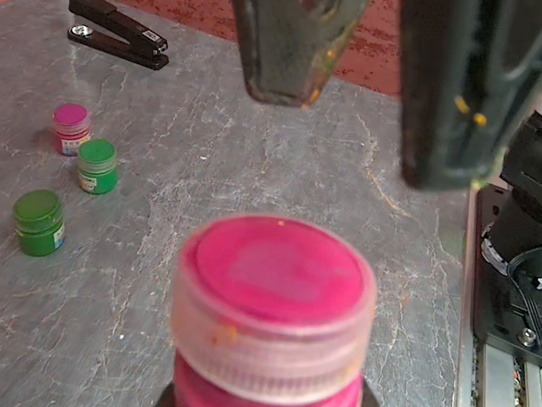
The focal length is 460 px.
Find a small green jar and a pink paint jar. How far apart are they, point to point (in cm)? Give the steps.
Small green jar: at (37, 210), depth ≈ 35.0 cm
Pink paint jar: at (275, 290), depth ≈ 6.9 cm
Difference in the image plane ≈ 17.5 cm
Depth difference = 35.0 - 6.9 = 28.1 cm
Distance = √(difference in the image plane² + depth difference²) = √(17.5² + 28.1²) = 33.1 cm
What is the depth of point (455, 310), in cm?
38.3
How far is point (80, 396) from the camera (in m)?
0.285
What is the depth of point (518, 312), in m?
0.371
